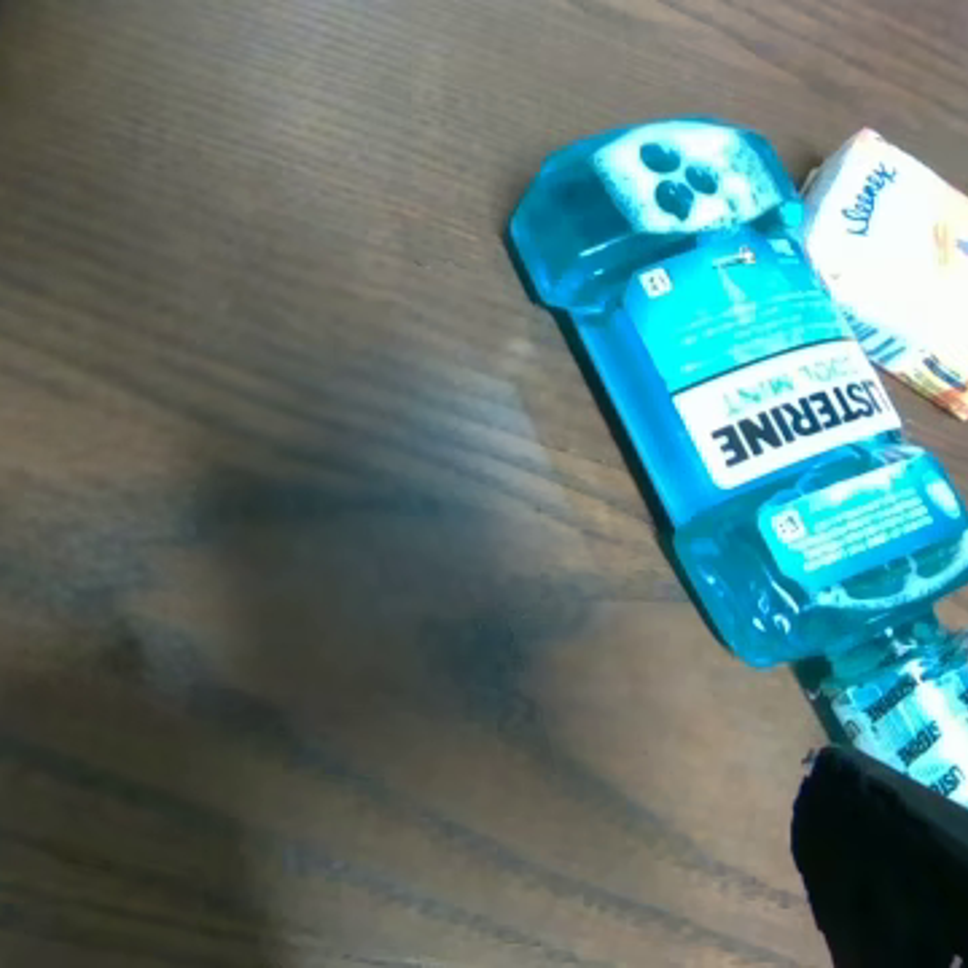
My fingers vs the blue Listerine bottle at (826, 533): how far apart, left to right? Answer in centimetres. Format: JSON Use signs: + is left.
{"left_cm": -9.9}
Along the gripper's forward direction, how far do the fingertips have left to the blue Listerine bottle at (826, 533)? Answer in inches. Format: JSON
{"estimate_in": 3.7}
